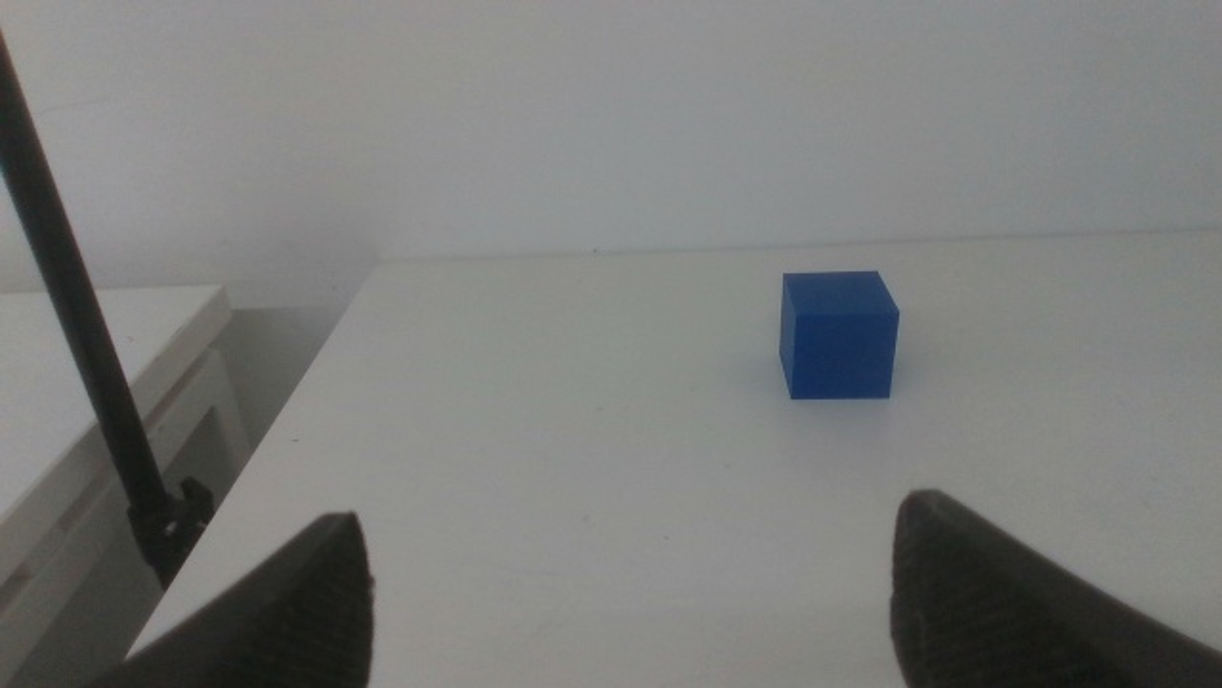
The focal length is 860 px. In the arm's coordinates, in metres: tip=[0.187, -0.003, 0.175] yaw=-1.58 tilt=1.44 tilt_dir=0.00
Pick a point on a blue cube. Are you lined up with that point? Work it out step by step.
Blue cube: at (837, 308)
Spot straight below the gripper: below the image
Offset right in the image ≈ 0.107 m
Offset up in the image ≈ 0.307 m
Image right, in the arm's axes = (cos(yaw), sin(yaw)) = (cos(-1.58), sin(-1.58)) = (-0.009, -1.000)
Image up, in the arm's axes = (-sin(yaw), cos(yaw)) = (1.000, -0.009)
Move = offset right * image right + offset up * image up = 0.107 * (-0.009, -1.000) + 0.307 * (1.000, -0.009) = (0.306, -0.110) m
Goal = tip + move = (0.187, -0.003) + (0.306, -0.110) = (0.493, -0.113) m
Length of the move = sqrt(0.306^2 + (-0.110)^2) = 0.325 m
Lined up (within 0.02 m)? 0.325 >= 0.02, so no
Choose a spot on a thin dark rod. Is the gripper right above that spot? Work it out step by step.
Thin dark rod: at (23, 161)
Spot straight below the gripper: below the image
Offset right in the image ≈ -0.267 m
Offset up in the image ≈ 0.291 m
Image right, in the arm's axes = (cos(yaw), sin(yaw)) = (cos(-1.58), sin(-1.58)) = (-0.009, -1.000)
Image up, in the arm's axes = (-sin(yaw), cos(yaw)) = (1.000, -0.009)
Move = offset right * image right + offset up * image up = -0.267 * (-0.009, -1.000) + 0.291 * (1.000, -0.009) = (0.293, 0.264) m
Goal = tip + move = (0.187, -0.003) + (0.293, 0.264) = (0.480, 0.261) m
Length of the move = sqrt(0.293^2 + 0.264^2) = 0.394 m
Lined up (within 0.02 m)? 0.394 >= 0.02, so no
